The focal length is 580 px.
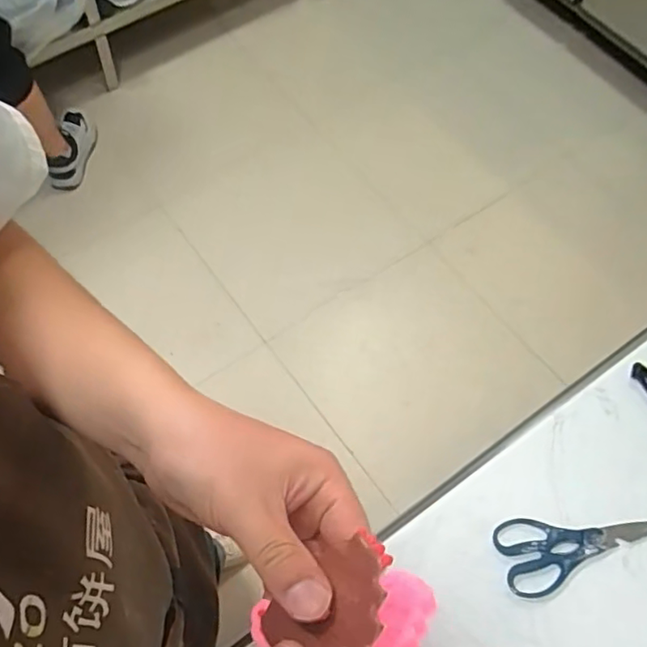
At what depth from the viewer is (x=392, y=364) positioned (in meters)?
1.777

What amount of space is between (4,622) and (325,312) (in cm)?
161.4

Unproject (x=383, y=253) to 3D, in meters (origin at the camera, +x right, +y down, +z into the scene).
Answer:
(0.177, -0.193, 1.866)

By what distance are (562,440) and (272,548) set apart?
1.733ft

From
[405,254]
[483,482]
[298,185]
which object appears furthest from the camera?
[298,185]

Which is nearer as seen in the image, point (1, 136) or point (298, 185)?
point (1, 136)

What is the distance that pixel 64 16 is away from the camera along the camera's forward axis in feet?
6.503

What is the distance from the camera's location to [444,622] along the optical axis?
0.567 metres

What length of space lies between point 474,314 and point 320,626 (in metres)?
1.603

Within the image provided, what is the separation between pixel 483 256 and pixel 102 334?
166.5 cm

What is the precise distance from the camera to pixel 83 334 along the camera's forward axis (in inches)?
12.07

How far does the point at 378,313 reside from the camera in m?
1.809

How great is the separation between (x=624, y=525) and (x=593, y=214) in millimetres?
1507

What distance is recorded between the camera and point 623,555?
0.611m

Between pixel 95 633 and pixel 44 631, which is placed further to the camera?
pixel 95 633

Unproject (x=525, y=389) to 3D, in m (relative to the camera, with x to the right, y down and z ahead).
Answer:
(0.560, 0.202, 1.655)

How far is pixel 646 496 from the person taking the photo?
64.2 cm

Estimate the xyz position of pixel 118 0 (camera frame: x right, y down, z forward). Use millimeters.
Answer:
(-737, -1110, 2216)

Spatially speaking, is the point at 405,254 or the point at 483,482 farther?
the point at 405,254

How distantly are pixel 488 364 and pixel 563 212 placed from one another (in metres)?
0.570

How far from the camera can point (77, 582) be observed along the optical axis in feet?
0.947

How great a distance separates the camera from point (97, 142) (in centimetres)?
219.8

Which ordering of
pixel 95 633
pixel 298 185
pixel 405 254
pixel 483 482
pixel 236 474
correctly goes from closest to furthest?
pixel 236 474 → pixel 95 633 → pixel 483 482 → pixel 405 254 → pixel 298 185
